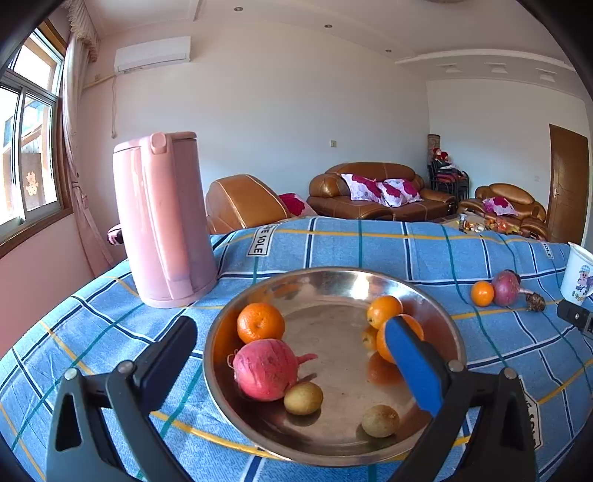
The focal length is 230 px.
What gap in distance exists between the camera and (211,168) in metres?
2.13

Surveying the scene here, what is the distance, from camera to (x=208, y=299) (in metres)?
0.30

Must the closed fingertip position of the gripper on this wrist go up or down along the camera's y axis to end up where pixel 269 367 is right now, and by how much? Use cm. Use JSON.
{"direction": "down", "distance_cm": 4.6}

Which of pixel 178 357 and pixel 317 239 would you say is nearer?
pixel 178 357

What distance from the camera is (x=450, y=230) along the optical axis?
0.32 m

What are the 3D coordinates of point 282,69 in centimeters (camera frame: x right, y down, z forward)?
(-8.6, -217.0, 202.1)

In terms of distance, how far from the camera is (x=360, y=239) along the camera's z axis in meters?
0.34

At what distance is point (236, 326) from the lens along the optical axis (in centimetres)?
21.5

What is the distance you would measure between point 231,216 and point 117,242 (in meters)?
1.05

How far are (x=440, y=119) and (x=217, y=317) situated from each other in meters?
4.98

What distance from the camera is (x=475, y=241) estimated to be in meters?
0.29

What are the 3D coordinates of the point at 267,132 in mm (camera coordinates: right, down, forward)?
(-246, -1344, 2254)

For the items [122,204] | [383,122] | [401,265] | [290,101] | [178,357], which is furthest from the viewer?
[383,122]

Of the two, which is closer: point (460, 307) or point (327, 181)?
point (460, 307)

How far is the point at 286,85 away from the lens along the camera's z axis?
6.981 feet

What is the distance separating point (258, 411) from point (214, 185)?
1573mm

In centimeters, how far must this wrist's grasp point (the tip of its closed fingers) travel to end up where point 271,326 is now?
8.1

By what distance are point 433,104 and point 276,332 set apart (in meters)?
5.10

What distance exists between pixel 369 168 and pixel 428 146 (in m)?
2.11

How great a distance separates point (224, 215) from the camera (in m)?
1.41

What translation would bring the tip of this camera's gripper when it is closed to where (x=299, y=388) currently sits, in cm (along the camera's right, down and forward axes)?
(0.7, 6.4, 1.5)

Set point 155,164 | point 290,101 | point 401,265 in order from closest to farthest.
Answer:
point 155,164 → point 401,265 → point 290,101

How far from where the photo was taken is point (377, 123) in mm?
2839

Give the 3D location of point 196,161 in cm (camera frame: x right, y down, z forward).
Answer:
(-12.6, -12.5, 26.9)

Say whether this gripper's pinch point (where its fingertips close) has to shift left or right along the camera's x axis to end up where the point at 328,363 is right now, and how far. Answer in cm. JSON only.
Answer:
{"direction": "right", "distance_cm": 3.7}

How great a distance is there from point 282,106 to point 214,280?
2556mm

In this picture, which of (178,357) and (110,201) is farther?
(110,201)
